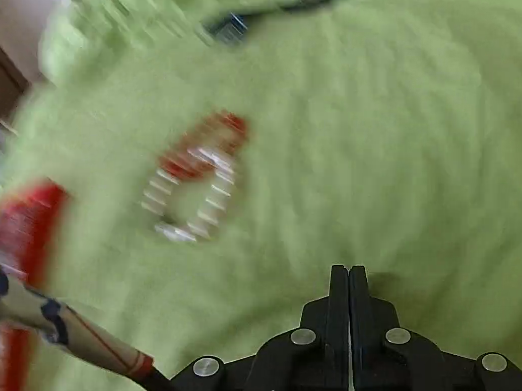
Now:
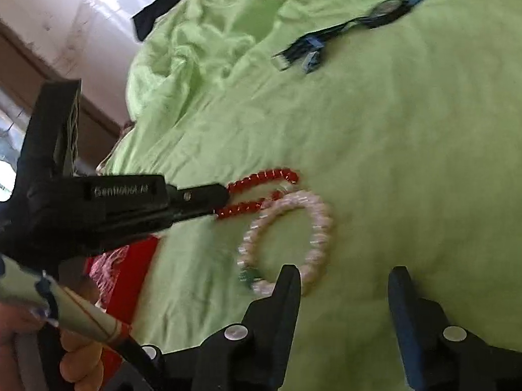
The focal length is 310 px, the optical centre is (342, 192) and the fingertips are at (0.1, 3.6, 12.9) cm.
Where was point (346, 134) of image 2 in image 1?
[254, 105]
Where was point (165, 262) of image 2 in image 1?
[73, 211]
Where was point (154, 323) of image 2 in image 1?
[63, 272]
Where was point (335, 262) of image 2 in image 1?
[239, 216]
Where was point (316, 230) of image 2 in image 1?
[224, 187]
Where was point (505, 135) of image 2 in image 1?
[390, 115]
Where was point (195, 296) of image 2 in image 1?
[104, 244]
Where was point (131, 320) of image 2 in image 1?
[37, 268]
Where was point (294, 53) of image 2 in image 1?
[215, 26]
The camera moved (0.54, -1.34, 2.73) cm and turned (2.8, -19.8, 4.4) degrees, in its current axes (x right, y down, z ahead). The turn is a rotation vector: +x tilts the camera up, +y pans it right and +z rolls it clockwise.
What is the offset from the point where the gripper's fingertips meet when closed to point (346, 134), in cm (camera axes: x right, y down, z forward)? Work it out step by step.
Match in image 1: (254, 105)
Lens distortion: too large to triangulate
Depth by eye: about 19.5 cm
Right of the camera: about 0.2 cm
Down from the camera: about -3.8 cm
From the fingertips = (right, down, depth) - fingertips = (0.2, -3.8, 19.5) - (0.1, 3.6, 12.9) = (0.1, -7.4, 6.6) cm
Between the fingers? no
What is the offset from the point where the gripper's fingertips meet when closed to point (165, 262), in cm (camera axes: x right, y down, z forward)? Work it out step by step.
Match in image 1: (73, 211)
Lens distortion: too large to triangulate
Depth by eye: about 24.7 cm
Right of the camera: about -16.4 cm
Down from the camera: about 6.5 cm
From the fingertips = (right, down, depth) - fingertips = (-16.4, 6.5, 24.7) - (0.1, 3.6, 12.9) = (-16.5, 2.9, 11.8) cm
Between the fingers? no
